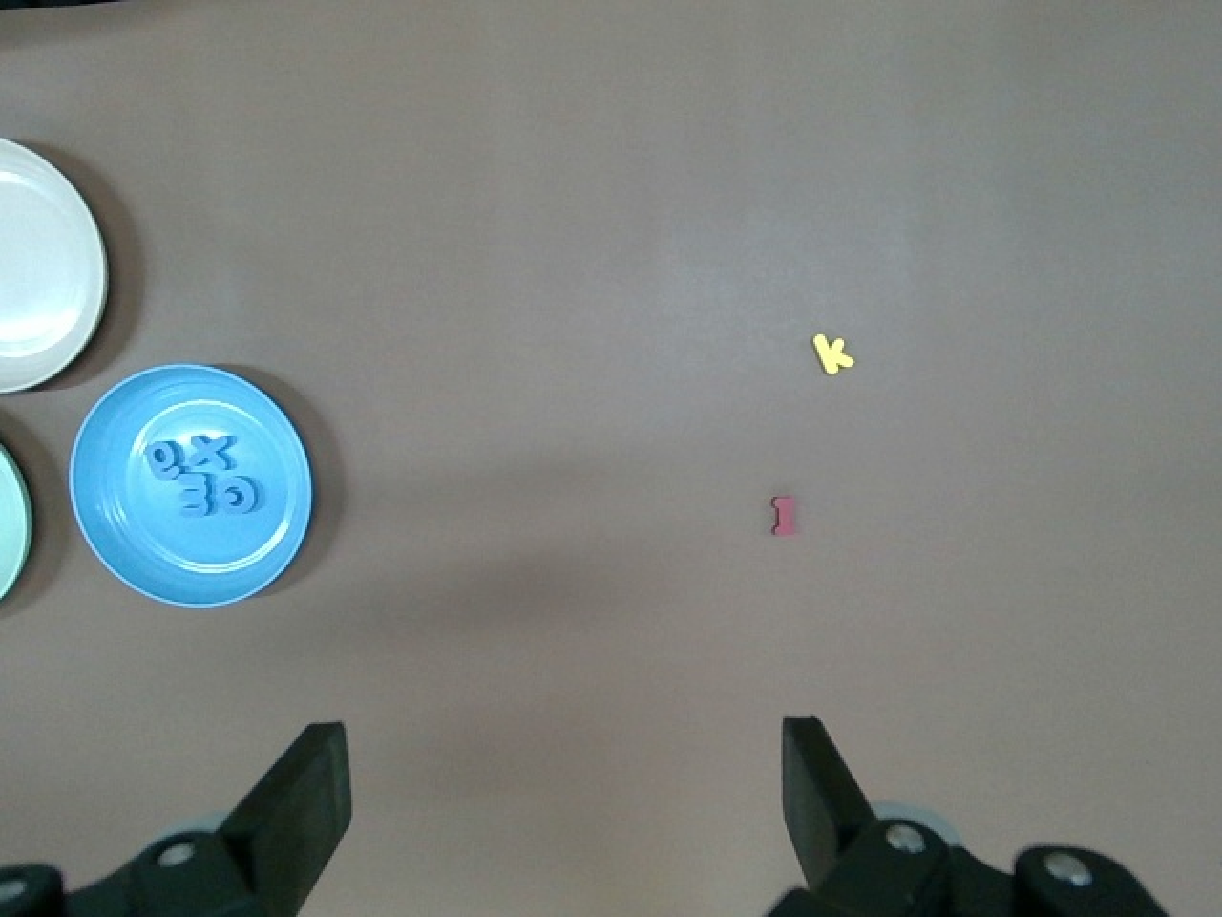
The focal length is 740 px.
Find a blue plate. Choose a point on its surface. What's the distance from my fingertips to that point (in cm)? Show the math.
Where the fingertips would meet: pixel (566, 730), depth ~ 16.4 cm
Blue plate: pixel (188, 476), depth ~ 61.0 cm
Forward = object depth - fingertip depth = 61.0 - 16.4 = 44.6 cm
Right of the fingertips ~ -34.4 cm
Down from the fingertips ~ -4.7 cm
Total distance = sqrt(forward**2 + right**2 + down**2) = sqrt(44.6**2 + (-34.4)**2 + (-4.7)**2) = 56.5 cm
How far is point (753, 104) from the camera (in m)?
0.57
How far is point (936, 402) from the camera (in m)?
0.59
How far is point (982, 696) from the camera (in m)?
0.62
